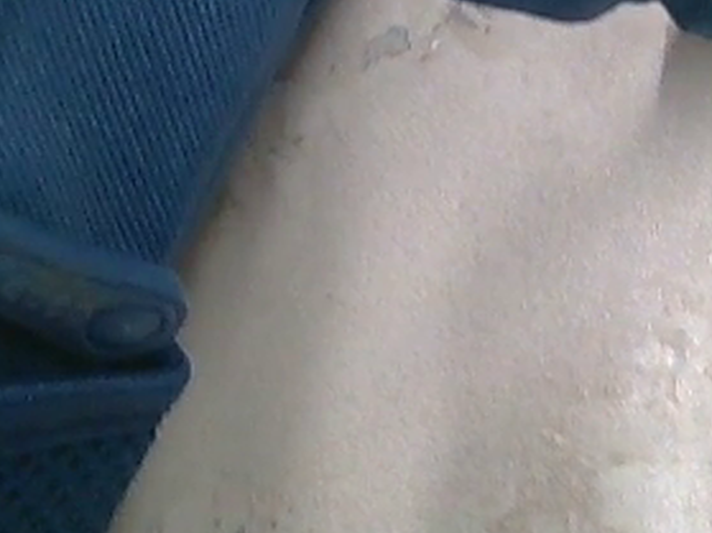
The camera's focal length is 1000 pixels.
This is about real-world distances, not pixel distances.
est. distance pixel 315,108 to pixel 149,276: 134mm
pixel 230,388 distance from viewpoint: 250mm
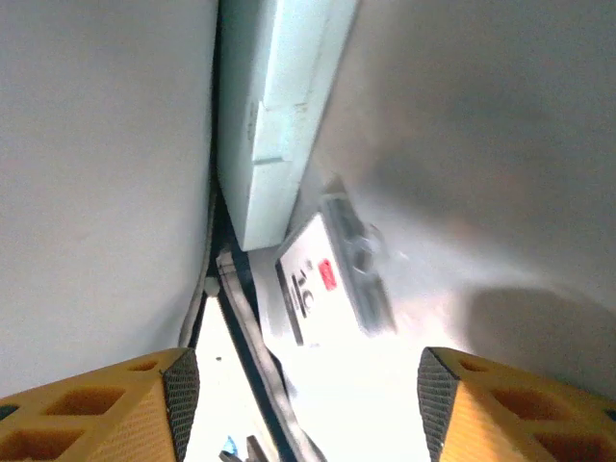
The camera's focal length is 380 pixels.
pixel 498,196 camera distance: 80mm
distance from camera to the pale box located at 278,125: 143mm
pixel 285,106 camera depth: 136mm
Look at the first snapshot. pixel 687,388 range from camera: 210mm
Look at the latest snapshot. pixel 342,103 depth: 128mm
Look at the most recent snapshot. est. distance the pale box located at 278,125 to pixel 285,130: 4mm
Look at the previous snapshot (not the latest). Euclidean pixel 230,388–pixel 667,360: 104mm
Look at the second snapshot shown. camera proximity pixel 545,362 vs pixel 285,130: pixel 545,362
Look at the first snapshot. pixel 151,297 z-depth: 134mm
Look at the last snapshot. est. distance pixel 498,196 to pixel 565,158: 16mm
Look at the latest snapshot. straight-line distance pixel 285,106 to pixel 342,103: 21mm
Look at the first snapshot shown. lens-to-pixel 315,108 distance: 261mm
